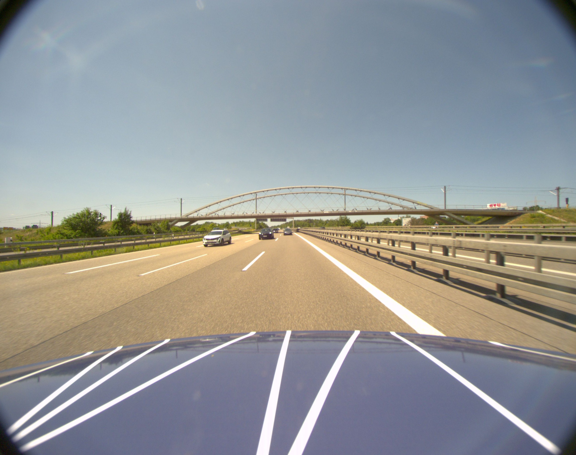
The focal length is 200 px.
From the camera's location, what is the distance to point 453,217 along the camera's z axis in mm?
57077

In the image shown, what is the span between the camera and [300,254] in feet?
39.2

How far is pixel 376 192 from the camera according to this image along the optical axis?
59.2 meters

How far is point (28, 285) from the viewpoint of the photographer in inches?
285

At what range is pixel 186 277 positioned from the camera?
738cm

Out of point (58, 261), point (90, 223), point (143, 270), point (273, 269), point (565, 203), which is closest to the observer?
point (273, 269)

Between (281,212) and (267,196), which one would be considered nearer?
(281,212)

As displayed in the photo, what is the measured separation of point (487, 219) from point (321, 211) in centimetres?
5439

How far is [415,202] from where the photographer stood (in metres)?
57.5

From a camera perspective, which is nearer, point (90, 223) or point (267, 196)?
point (90, 223)

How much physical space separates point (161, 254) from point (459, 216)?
70.0m

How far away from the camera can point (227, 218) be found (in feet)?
250

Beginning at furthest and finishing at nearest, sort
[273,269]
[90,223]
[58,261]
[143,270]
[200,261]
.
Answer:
1. [90,223]
2. [58,261]
3. [200,261]
4. [143,270]
5. [273,269]

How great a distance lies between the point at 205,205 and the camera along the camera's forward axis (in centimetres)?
6787

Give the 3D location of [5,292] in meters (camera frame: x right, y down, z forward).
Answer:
(-8.93, 1.98, 6.38)

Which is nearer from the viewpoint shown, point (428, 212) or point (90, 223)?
point (90, 223)

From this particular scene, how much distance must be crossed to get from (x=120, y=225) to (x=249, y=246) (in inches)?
1473

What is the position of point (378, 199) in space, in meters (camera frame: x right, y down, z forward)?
(29.92, -10.26, 67.91)

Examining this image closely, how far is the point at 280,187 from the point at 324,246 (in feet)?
163

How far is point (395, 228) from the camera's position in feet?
142

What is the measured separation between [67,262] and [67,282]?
7.73 m

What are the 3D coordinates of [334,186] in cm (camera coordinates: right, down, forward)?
(1358, -1296, 6080)

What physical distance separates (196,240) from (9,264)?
67.0 feet
